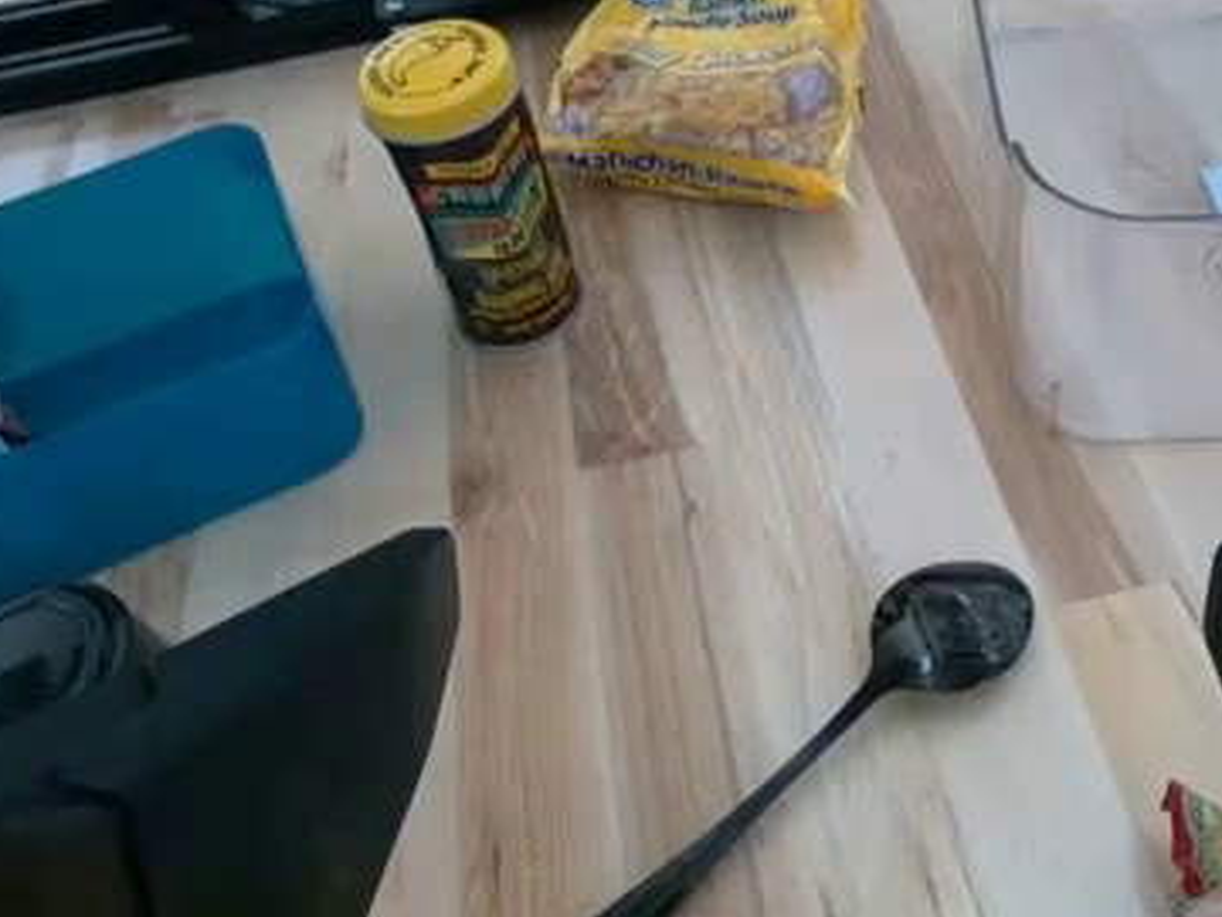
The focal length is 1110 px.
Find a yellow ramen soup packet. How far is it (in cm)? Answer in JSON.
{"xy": [704, 100], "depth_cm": 42.3}
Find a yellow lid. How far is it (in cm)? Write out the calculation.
Pixel: (439, 73)
Edges: (364, 95), (514, 65)
Apparent size = √((514 - 364)² + (95 - 65)²) = 153 px
Real size ≈ 4.7 cm
Depth = focal length × real size / apparent size = 1110 × 4.7 / 153 = 34.1 cm
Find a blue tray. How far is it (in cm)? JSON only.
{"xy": [113, 290], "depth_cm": 43.0}
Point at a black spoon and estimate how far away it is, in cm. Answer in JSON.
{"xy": [952, 616], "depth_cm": 31.5}
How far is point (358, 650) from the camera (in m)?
0.09
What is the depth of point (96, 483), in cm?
34.2
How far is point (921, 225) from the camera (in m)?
0.43
